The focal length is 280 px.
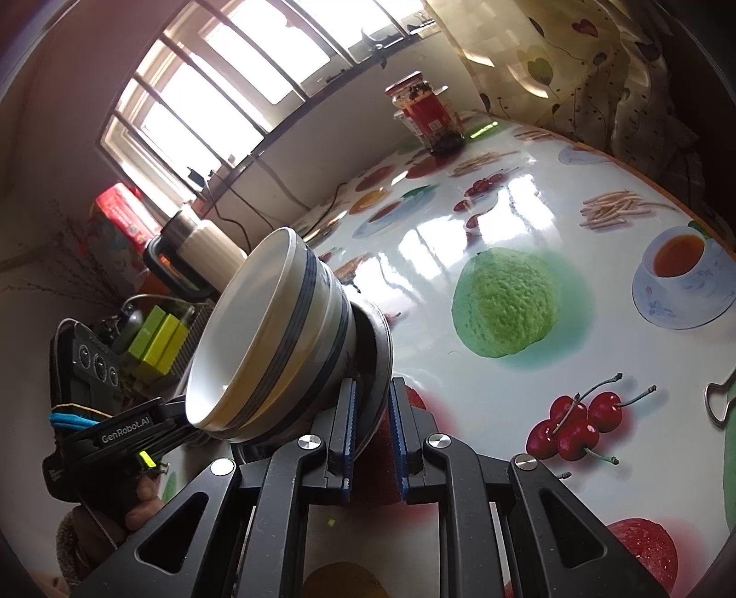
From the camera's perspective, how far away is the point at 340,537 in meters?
0.123

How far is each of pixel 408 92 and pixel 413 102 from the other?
0.017 metres

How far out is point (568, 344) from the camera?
116mm

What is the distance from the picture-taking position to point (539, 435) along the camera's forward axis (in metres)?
0.101

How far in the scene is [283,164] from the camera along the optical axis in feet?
2.007

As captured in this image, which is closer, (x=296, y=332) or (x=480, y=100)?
(x=296, y=332)

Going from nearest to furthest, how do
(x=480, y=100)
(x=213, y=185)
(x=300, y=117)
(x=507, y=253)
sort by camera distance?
1. (x=507, y=253)
2. (x=480, y=100)
3. (x=300, y=117)
4. (x=213, y=185)

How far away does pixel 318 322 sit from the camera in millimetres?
105

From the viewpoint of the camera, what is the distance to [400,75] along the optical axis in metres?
0.453

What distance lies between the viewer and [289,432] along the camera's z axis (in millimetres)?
111

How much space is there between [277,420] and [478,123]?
521 mm

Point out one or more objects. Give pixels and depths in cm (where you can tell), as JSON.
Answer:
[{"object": "bowls", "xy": [272, 340], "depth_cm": 9.1}, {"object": "metal clip", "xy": [720, 400]}]

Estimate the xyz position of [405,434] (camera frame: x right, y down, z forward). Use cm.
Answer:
(1.2, 3.7, 8.0)

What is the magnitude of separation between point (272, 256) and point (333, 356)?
84 millimetres

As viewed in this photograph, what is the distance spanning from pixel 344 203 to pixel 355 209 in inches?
3.50

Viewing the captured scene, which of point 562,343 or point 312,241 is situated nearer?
point 562,343

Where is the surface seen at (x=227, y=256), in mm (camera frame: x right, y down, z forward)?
(-296, -119, 539)

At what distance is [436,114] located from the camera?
12.70 inches
